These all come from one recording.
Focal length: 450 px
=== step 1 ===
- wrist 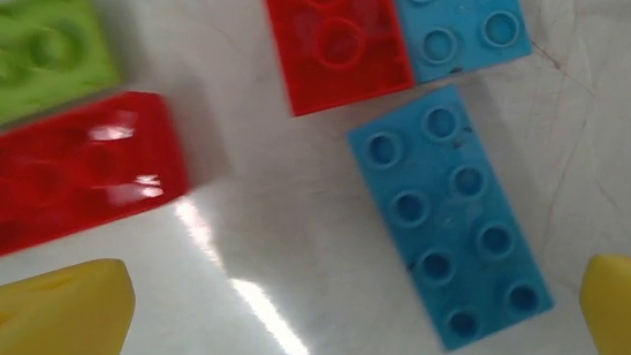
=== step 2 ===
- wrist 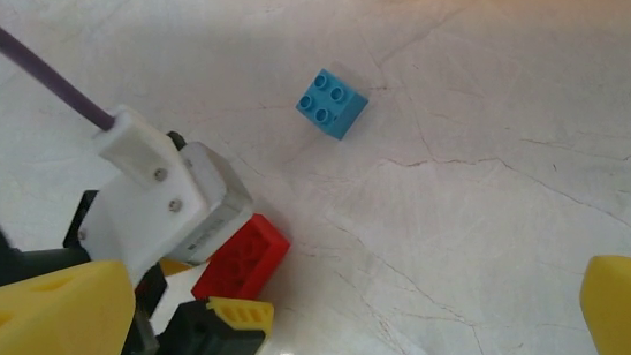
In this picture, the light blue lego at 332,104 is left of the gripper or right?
To center on the light blue lego at 332,104, the arm must translate left.

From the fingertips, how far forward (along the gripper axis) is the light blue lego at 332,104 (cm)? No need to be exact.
The axial distance from the jaws to the light blue lego at 332,104 is 19 cm.

